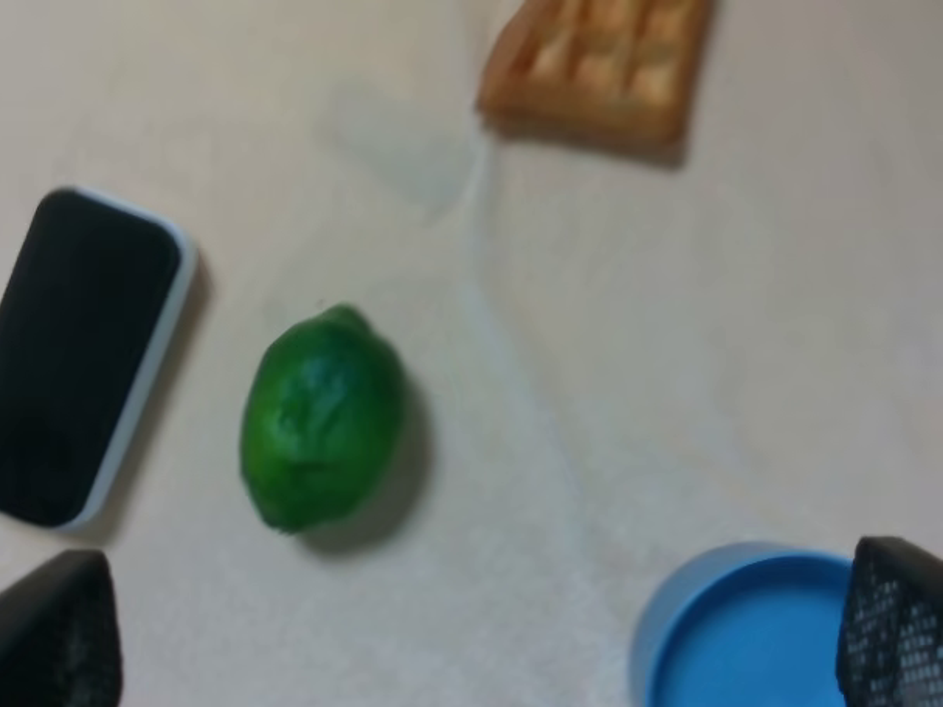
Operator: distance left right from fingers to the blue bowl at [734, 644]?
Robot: Right 124 millimeters.
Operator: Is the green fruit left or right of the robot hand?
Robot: Left.
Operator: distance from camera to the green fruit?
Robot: Approx. 339 millimeters.
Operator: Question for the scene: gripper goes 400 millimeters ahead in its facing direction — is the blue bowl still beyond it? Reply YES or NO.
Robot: NO.
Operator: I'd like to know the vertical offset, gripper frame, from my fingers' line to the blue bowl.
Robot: Down 187 millimeters.
